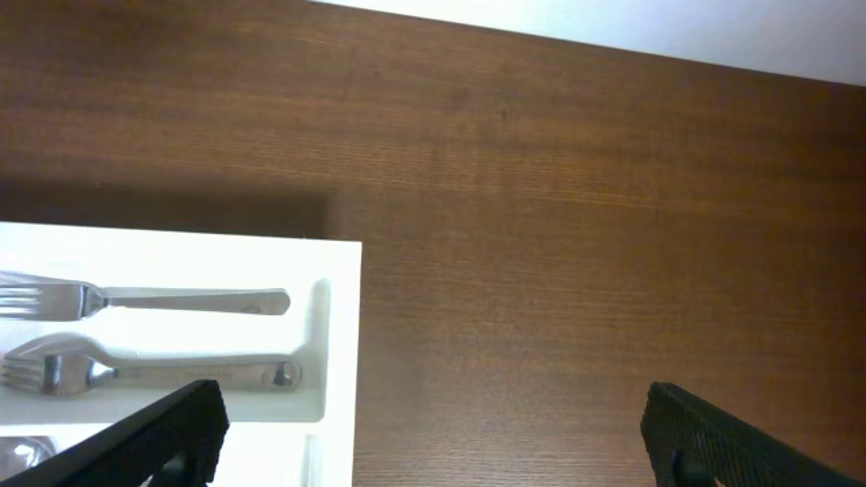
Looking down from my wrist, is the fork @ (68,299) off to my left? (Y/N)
Y

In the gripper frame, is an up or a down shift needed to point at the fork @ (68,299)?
It's down in the gripper's frame.

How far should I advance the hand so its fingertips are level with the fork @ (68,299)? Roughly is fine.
That'd be 18 centimeters.

